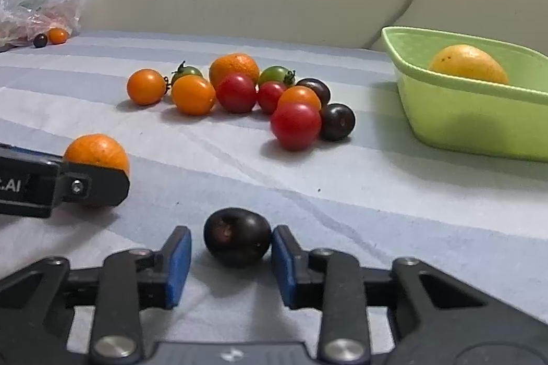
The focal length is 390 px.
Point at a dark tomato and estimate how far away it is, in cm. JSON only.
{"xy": [238, 236], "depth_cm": 13.9}
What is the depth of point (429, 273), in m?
0.08
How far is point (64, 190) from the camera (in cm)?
14.3
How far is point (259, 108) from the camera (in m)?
0.30
